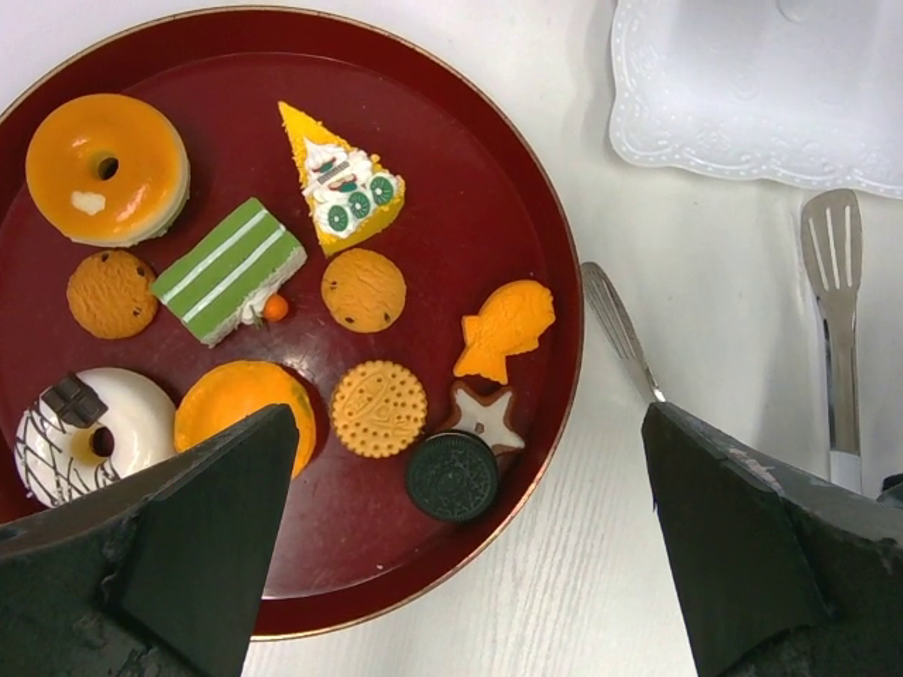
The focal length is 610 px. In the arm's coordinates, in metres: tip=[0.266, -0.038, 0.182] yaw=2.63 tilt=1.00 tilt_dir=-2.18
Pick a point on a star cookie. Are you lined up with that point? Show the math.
Star cookie: pixel (484, 416)
Where the gripper would land, going straight down: (428, 413)
Offset right in the image ~ 0.029 m
Offset up in the image ~ -0.002 m
Image right, in the arm's axes = (cos(yaw), sin(yaw)) = (cos(2.63), sin(2.63)) = (-0.872, 0.490)
Image up, in the arm's axes = (-sin(yaw), cos(yaw)) = (-0.490, -0.872)
Move = offset right * image right + offset up * image up = 0.029 * (-0.872, 0.490) + (-0.002) * (-0.490, -0.872) = (-0.024, 0.016) m
New position = tip + move = (0.266, -0.038) + (-0.024, 0.016) = (0.242, -0.022) m
Distance to move = sqrt((-0.024)**2 + 0.016**2) = 0.029 m
Lined up (within 0.02 m)? 0.029 >= 0.02, so no
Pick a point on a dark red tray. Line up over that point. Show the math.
Dark red tray: pixel (532, 227)
Where the gripper would land, going straight down: (428, 413)
Offset right in the image ~ 0.057 m
Offset up in the image ~ 0.100 m
Image right, in the arm's axes = (cos(yaw), sin(yaw)) = (cos(2.63), sin(2.63)) = (-0.872, 0.490)
Image up, in the arm's axes = (-sin(yaw), cos(yaw)) = (-0.490, -0.872)
Move = offset right * image right + offset up * image up = 0.057 * (-0.872, 0.490) + 0.100 * (-0.490, -0.872) = (-0.099, -0.059) m
New position = tip + move = (0.266, -0.038) + (-0.099, -0.059) = (0.167, -0.097) m
Distance to move = sqrt((-0.099)**2 + (-0.059)**2) = 0.115 m
Lined up to begin with (within 0.02 m)? 0.115 >= 0.02, so no
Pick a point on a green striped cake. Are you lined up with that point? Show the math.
Green striped cake: pixel (229, 271)
Where the gripper would land, going straight down: (428, 413)
Offset right in the image ~ -0.092 m
Offset up in the image ~ 0.065 m
Image right, in the arm's axes = (cos(yaw), sin(yaw)) = (cos(2.63), sin(2.63)) = (-0.872, 0.490)
Image up, in the arm's axes = (-sin(yaw), cos(yaw)) = (-0.490, -0.872)
Move = offset right * image right + offset up * image up = -0.092 * (-0.872, 0.490) + 0.065 * (-0.490, -0.872) = (0.048, -0.102) m
New position = tip + move = (0.266, -0.038) + (0.048, -0.102) = (0.314, -0.140) m
Distance to move = sqrt(0.048**2 + (-0.102)**2) = 0.113 m
Lined up (within 0.02 m)? 0.113 >= 0.02, so no
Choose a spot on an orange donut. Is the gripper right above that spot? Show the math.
Orange donut: pixel (106, 167)
Where the gripper would land, going straight down: (428, 413)
Offset right in the image ~ -0.151 m
Offset up in the image ~ 0.115 m
Image right, in the arm's axes = (cos(yaw), sin(yaw)) = (cos(2.63), sin(2.63)) = (-0.872, 0.490)
Image up, in the arm's axes = (-sin(yaw), cos(yaw)) = (-0.490, -0.872)
Move = offset right * image right + offset up * image up = -0.151 * (-0.872, 0.490) + 0.115 * (-0.490, -0.872) = (0.075, -0.174) m
New position = tip + move = (0.266, -0.038) + (0.075, -0.174) = (0.341, -0.212) m
Distance to move = sqrt(0.075**2 + (-0.174)**2) = 0.189 m
Lined up (within 0.02 m)? 0.189 >= 0.02, so no
